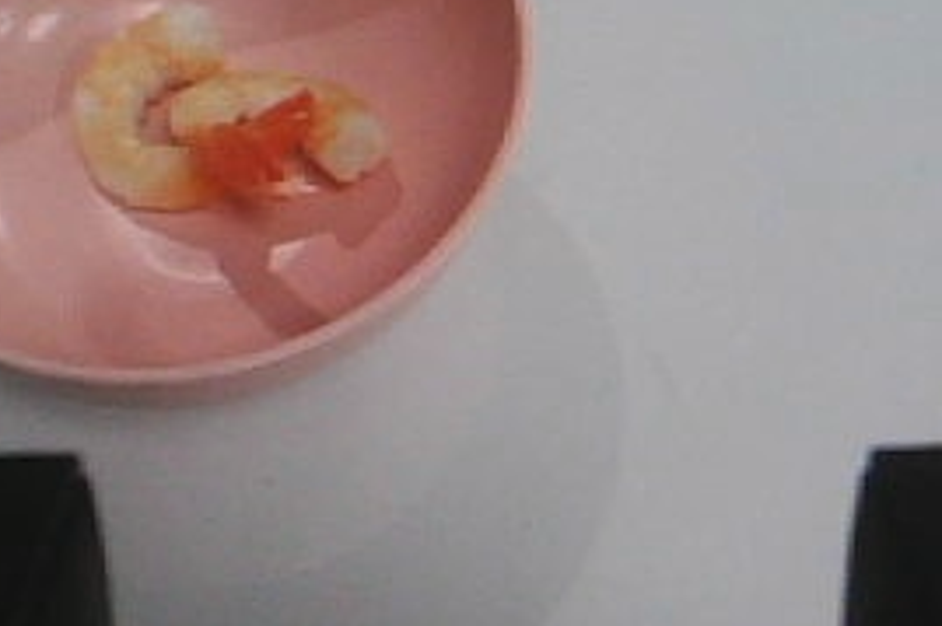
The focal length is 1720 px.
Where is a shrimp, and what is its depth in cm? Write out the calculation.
Position in the image: (173, 47)
Endpoints: (147, 15), (147, 208)
Span in the image = 208 - 15 = 193 px
Actual span ≈ 4.0 cm
Distance from the camera = focal length * actual span / span in the image = 1720 * 4.0 / 193 = 35.6 cm
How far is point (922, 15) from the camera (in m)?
0.393
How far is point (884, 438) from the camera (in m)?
0.339
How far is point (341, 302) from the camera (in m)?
0.340
